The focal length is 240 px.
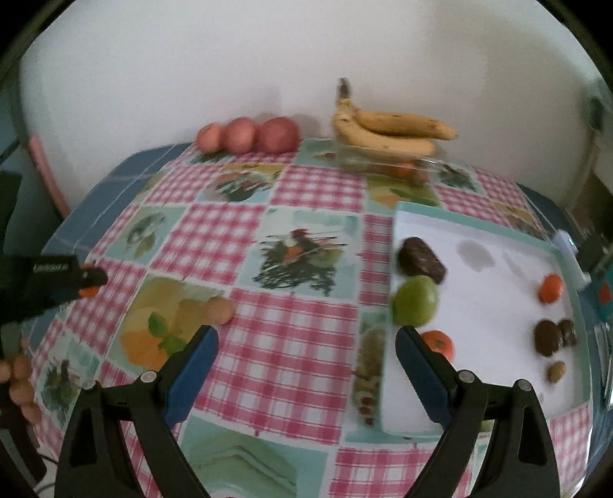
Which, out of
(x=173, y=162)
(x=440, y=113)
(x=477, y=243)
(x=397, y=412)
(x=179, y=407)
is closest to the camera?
(x=179, y=407)

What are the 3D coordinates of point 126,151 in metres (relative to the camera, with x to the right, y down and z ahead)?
(-0.591, -0.370, 0.544)

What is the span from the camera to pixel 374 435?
136 millimetres

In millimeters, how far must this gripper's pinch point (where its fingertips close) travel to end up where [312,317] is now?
75

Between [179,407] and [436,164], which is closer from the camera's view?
[179,407]

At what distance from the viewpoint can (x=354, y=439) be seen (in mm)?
136

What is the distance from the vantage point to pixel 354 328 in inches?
7.64

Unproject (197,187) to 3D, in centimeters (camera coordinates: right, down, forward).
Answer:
(-17.6, -12.4, 34.2)

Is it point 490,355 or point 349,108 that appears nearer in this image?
point 490,355

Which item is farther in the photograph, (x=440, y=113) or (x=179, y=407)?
(x=440, y=113)

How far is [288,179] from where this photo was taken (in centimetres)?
33.6

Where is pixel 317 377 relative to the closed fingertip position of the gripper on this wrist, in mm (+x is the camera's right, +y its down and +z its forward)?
(9, 53, 41)

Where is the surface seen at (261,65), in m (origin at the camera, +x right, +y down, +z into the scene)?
(-0.091, -0.407, 0.350)

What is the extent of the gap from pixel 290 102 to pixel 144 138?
463 mm

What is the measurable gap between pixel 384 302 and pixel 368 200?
14.8 cm

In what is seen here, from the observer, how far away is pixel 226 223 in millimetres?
286

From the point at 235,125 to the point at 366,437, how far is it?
49.9 cm

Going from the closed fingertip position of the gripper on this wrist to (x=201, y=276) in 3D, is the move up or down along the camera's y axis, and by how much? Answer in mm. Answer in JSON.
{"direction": "up", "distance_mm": 23}

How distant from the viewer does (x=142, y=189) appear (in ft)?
1.216

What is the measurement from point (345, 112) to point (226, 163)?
232 millimetres

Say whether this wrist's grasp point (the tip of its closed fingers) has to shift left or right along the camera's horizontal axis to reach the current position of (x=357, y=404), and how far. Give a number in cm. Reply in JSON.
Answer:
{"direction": "right", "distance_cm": 3.9}

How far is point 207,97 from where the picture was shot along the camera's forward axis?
41.5cm

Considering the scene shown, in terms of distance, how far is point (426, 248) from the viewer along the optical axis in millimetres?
200

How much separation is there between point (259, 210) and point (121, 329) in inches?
8.85

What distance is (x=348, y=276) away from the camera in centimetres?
22.9

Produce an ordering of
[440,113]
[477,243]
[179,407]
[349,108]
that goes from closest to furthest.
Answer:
[179,407], [477,243], [349,108], [440,113]

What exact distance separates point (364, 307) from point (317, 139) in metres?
0.388
